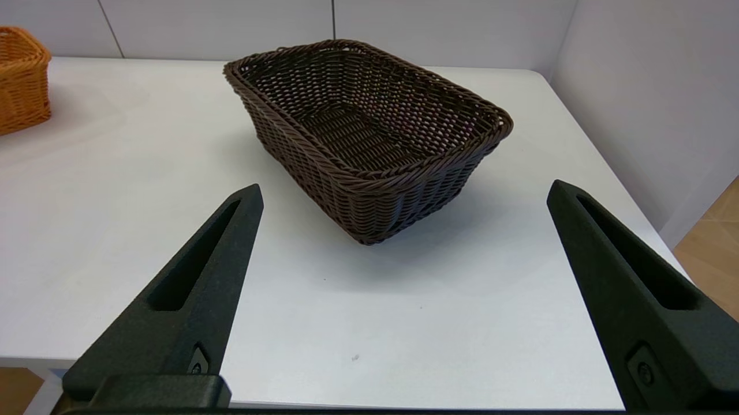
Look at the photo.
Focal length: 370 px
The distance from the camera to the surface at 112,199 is 39.7 cm.
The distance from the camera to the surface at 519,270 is 33.4 cm.
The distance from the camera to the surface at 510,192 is 41.4 cm.
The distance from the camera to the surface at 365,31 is 66.7 cm.
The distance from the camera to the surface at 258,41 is 68.6 cm.
